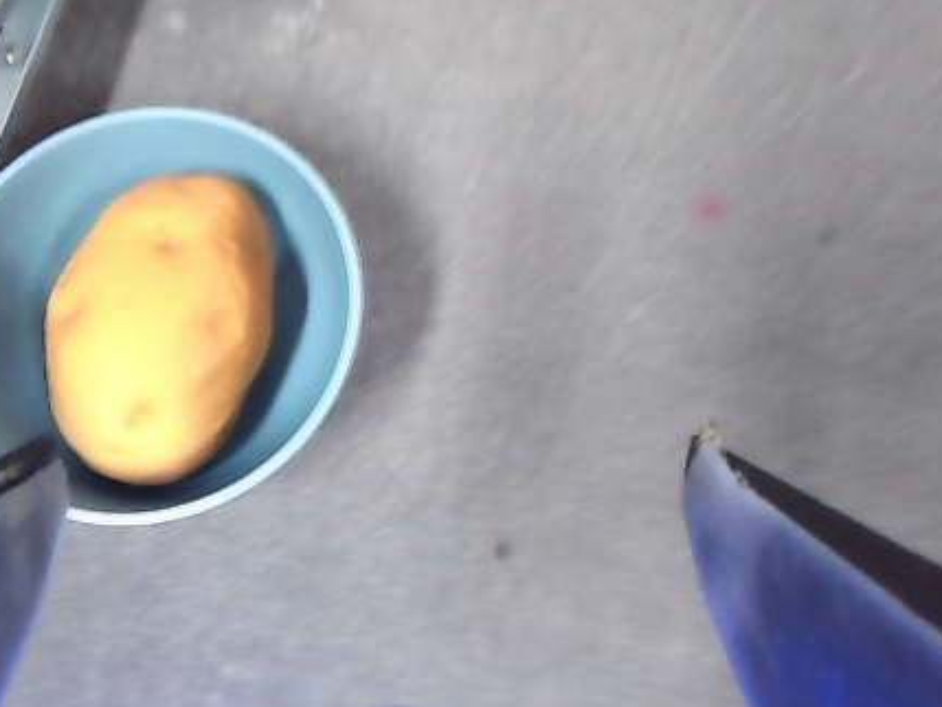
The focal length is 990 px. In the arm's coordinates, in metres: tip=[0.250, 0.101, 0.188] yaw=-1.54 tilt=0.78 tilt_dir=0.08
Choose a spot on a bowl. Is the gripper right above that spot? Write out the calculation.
Bowl: at (317, 277)
Where the gripper would land: (394, 591)
Error right in the picture ≈ -0.024 m
Error up in the picture ≈ 0.090 m
Picture right, in the arm's axes = (cos(yaw), sin(yaw)) = (cos(-1.54), sin(-1.54)) = (0.031, -1.000)
Picture up, in the arm's axes = (-sin(yaw), cos(yaw)) = (1.000, 0.031)
Move = error right × picture right + error up × picture up = -0.024 × (0.031, -1.000) + 0.090 × (1.000, 0.031) = (0.089, 0.027) m
New position = tip + move = (0.250, 0.101) + (0.089, 0.027) = (0.339, 0.128) m
Length of the move = √(0.089² + 0.027²) = 0.093 m
Lined up (within 0.02 m)? 0.093 ≥ 0.02, so no
